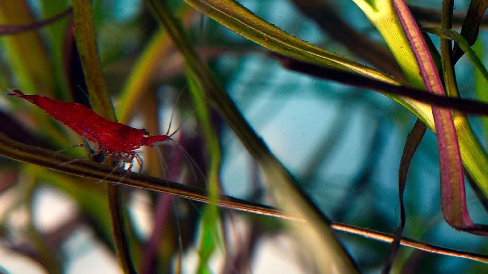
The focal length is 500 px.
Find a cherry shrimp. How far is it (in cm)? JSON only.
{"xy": [97, 128], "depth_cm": 7.3}
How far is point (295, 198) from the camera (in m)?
0.042
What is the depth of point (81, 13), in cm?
6.1
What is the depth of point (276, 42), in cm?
5.6
